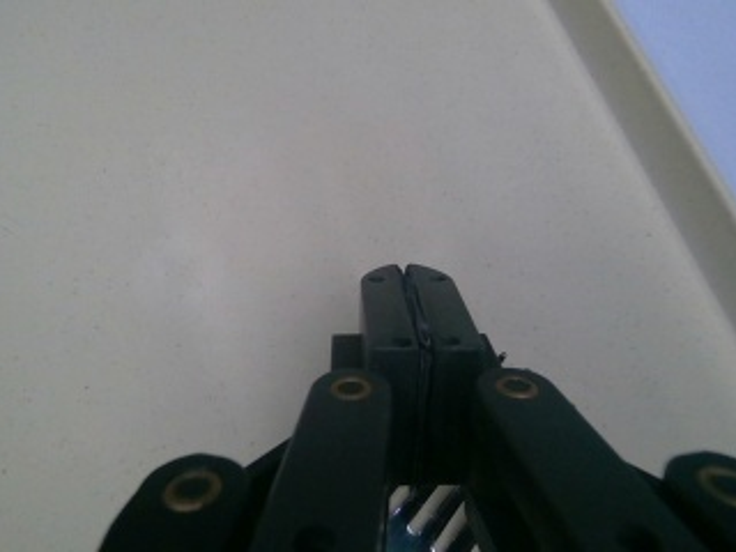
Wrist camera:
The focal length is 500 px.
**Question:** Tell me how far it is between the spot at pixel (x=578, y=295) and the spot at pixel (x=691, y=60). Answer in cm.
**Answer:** 9.3cm

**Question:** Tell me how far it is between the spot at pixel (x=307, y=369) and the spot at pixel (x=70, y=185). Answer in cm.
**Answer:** 8.2cm

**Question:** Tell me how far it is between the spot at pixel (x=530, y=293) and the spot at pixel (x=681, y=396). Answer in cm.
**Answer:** 4.3cm

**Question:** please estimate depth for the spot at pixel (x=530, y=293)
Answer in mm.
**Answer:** 129mm

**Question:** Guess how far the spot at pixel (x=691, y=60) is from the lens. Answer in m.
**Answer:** 0.159m

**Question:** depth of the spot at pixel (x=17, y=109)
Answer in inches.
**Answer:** 5.5in

